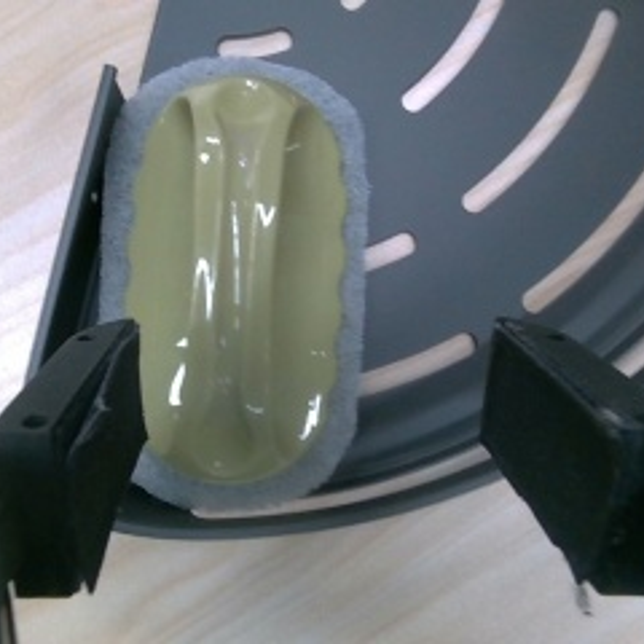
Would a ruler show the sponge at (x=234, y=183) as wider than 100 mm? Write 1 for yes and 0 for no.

0

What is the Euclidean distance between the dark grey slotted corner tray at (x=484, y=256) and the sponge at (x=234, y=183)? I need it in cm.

Approx. 9.7 cm

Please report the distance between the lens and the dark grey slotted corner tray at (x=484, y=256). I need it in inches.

Approx. 7.9 in

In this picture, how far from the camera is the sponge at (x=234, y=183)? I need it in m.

Approx. 0.152 m

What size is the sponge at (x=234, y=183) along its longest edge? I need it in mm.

Approx. 133 mm

